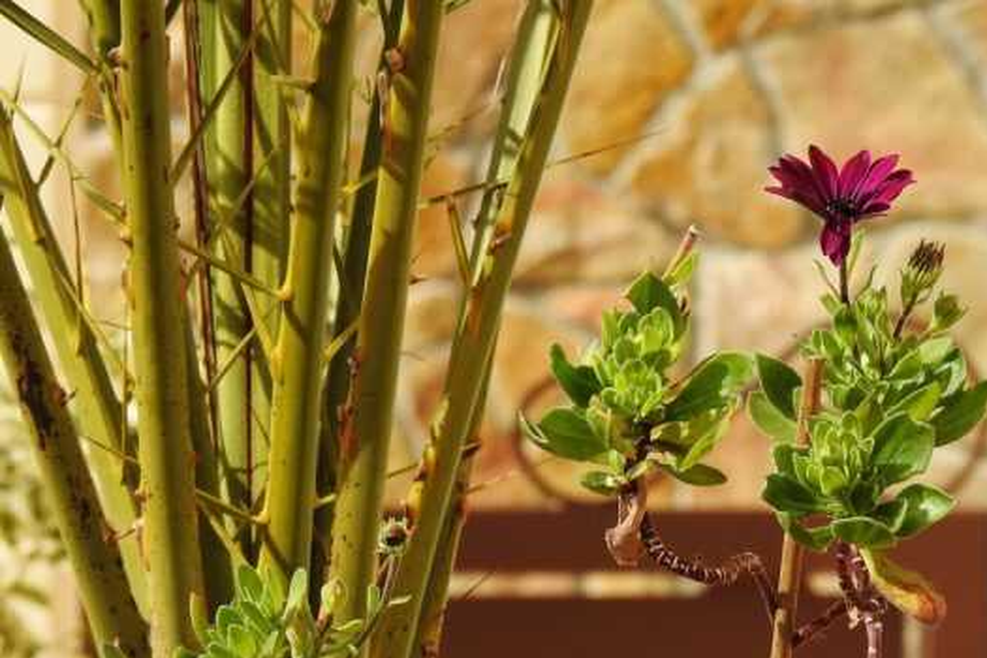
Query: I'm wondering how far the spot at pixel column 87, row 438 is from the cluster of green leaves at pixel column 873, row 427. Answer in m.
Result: 0.344 m
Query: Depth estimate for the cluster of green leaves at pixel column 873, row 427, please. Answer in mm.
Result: 1027 mm
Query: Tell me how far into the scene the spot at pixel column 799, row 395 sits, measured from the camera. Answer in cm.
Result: 108.0 cm
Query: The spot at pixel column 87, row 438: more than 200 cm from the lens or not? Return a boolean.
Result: false
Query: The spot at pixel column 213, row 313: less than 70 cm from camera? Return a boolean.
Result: false
